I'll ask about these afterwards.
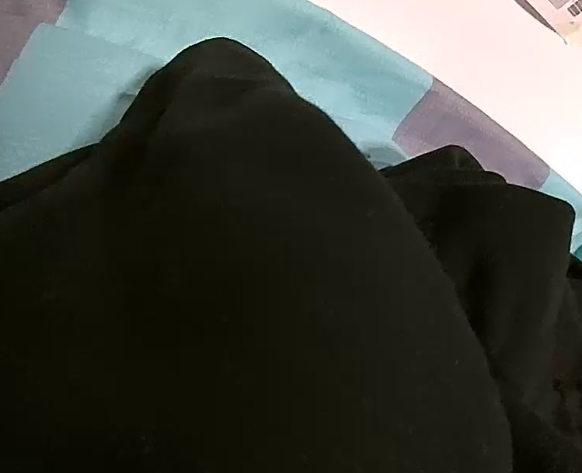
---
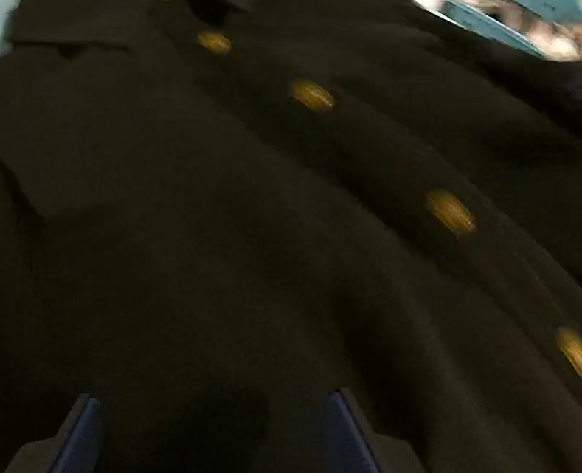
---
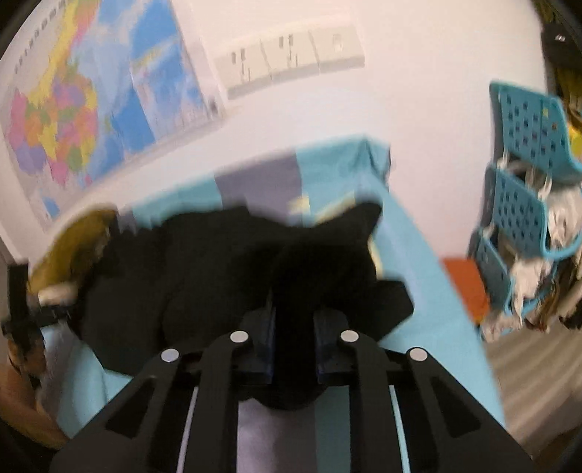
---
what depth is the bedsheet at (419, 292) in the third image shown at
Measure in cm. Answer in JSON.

{"answer_cm": 16.9}

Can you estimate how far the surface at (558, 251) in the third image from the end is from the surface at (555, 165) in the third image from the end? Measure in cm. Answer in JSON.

{"answer_cm": 31.8}

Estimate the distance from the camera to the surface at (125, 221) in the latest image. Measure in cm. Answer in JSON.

{"answer_cm": 49.4}

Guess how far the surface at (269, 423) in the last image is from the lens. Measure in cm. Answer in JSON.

{"answer_cm": 11.9}

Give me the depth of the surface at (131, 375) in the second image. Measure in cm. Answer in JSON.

{"answer_cm": 13.5}

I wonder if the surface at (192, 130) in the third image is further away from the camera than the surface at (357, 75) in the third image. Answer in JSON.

{"answer": true}

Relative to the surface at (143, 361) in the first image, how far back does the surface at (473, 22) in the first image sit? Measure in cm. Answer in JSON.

{"answer_cm": 24.4}

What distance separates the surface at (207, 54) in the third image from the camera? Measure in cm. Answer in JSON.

{"answer_cm": 30.0}

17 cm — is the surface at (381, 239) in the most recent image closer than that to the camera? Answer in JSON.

{"answer": false}

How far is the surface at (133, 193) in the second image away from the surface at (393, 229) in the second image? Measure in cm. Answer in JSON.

{"answer_cm": 11.0}

